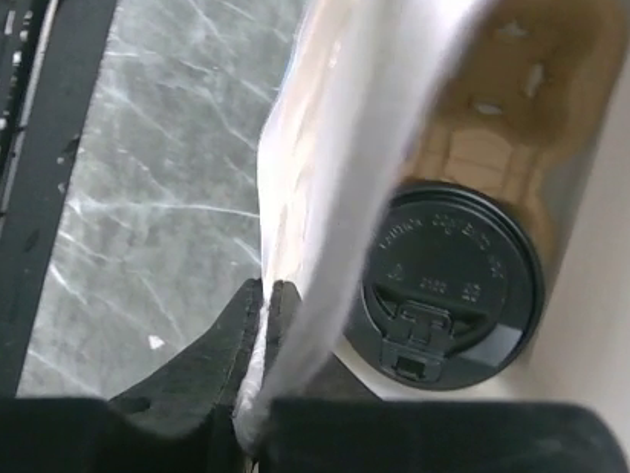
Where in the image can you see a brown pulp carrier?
(546, 58)

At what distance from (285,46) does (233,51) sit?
0.033m

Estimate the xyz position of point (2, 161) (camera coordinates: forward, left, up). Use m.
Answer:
(0.339, 0.181, 0.043)

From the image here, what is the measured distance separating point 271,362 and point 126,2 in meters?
0.311

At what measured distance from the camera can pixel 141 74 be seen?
0.350 m

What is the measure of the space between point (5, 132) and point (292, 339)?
30.1 cm

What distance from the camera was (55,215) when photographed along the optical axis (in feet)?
1.149

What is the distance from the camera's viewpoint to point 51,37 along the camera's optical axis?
1.103ft

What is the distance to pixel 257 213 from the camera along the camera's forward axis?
0.380 m

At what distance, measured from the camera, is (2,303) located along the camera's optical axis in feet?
1.146

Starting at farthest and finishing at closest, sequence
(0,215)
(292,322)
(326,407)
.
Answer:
(0,215), (292,322), (326,407)

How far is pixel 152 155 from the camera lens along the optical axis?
35.8 cm

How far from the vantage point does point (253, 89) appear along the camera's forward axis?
1.207ft

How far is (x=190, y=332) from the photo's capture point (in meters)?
0.379

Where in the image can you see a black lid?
(450, 288)

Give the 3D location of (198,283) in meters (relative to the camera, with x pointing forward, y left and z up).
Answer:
(0.376, 0.074, -0.030)

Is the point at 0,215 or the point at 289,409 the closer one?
the point at 289,409

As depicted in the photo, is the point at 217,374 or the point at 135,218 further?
the point at 135,218

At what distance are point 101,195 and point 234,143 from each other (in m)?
0.086
